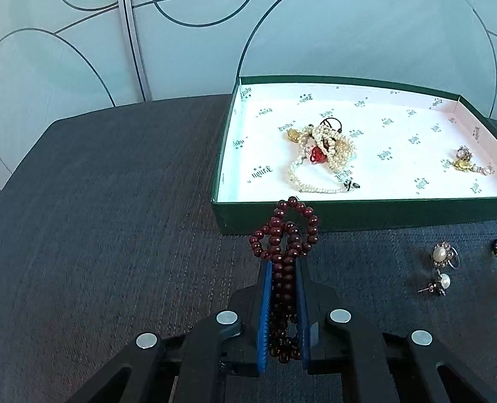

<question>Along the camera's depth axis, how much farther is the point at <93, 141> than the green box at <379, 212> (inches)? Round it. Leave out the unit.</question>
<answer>5</answer>
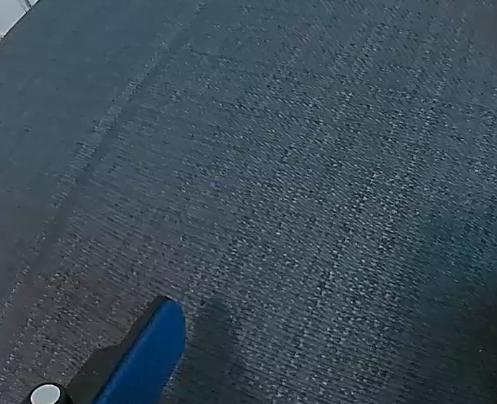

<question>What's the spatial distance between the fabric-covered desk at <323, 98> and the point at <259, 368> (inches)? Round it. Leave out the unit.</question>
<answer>4</answer>
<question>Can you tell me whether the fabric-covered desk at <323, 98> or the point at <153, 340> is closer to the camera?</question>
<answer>point at <153, 340></answer>
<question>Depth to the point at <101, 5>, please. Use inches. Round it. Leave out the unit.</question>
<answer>10</answer>
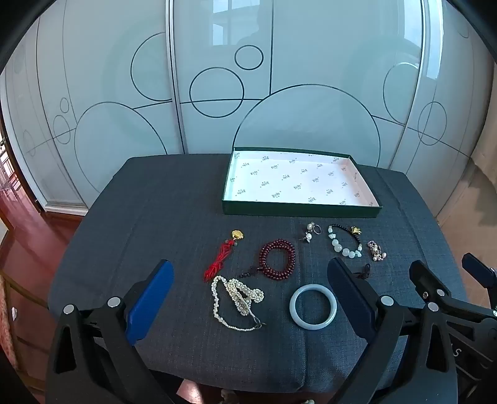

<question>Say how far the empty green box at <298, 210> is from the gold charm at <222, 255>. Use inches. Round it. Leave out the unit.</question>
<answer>6</answer>
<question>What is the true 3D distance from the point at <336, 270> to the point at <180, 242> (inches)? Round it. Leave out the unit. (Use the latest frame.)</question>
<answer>11</answer>
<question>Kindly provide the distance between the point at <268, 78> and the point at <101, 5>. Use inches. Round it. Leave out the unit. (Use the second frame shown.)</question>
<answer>6</answer>
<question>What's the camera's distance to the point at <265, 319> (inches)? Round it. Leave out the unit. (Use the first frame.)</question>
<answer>3</answer>
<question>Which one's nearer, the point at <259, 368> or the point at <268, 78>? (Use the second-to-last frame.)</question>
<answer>point at <259, 368></answer>
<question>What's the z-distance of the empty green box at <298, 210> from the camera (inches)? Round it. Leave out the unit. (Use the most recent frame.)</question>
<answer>14</answer>
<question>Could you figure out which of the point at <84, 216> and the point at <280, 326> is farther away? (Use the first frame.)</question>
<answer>point at <84, 216></answer>
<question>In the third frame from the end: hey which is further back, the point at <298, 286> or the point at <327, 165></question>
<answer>point at <327, 165></answer>
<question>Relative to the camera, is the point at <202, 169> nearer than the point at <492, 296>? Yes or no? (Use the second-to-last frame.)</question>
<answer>No.</answer>
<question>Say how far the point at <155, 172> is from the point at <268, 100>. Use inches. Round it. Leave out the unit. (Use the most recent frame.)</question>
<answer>14</answer>
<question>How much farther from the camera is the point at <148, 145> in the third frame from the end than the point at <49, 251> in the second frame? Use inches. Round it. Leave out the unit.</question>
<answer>4</answer>
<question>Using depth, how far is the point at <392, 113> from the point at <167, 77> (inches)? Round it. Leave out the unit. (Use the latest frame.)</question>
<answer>27</answer>
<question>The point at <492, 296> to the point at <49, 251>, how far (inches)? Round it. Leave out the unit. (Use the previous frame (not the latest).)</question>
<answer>6</answer>
